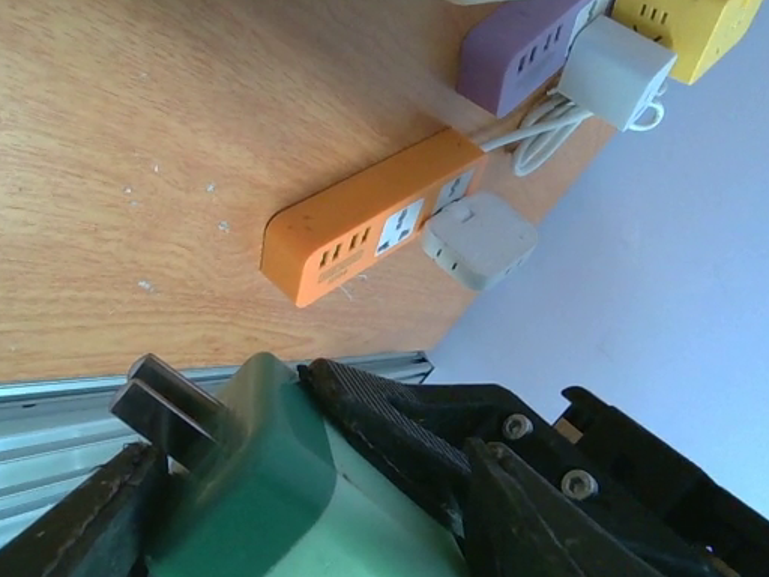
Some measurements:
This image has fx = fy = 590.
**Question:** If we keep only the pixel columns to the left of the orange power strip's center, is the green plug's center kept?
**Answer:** Yes.

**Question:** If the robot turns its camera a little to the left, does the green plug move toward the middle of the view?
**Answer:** Yes.

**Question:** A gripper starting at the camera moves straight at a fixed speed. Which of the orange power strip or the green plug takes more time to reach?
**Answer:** The orange power strip.

